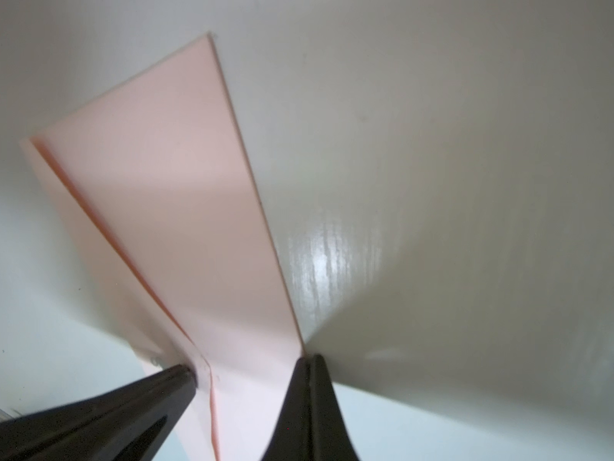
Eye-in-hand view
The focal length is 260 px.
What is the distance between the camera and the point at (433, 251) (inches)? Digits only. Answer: 2.6
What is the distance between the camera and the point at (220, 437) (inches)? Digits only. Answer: 6.0
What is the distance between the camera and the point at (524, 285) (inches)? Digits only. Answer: 2.4
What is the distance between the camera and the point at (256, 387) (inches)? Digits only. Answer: 4.7
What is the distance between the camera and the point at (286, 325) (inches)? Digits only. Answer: 3.8
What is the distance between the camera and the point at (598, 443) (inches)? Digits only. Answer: 2.8
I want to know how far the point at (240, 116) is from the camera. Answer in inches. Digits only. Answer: 2.6
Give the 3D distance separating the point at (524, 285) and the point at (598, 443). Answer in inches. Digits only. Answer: 2.0
